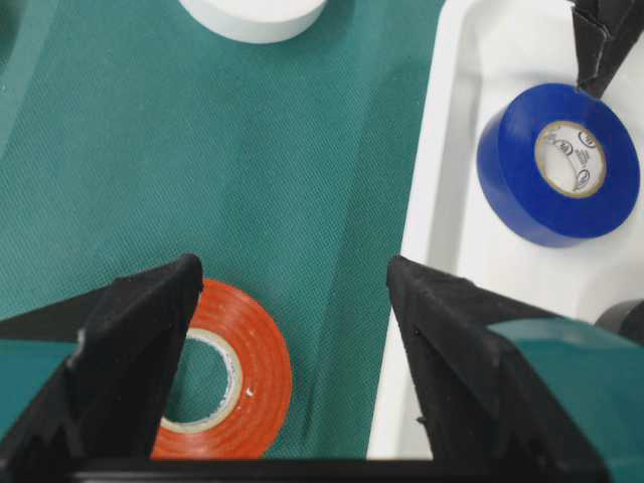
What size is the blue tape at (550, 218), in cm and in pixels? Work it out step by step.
Physical size ~ 7.2 cm
Opposite edges: (509, 105), (609, 230)
Size in pixels = sqrt((609 - 509)**2 + (230 - 105)**2) = 160 px
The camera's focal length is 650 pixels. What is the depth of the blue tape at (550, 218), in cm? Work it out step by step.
Distance = focal length * physical size / size in pixels = 650 * 7.2 / 160 = 29.2 cm
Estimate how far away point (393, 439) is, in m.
0.225
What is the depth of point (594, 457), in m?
0.078
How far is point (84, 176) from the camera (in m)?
0.257
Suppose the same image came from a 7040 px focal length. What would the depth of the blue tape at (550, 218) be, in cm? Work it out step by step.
Distance = focal length * physical size / size in pixels = 7040 * 7.2 / 160 = 316.8 cm
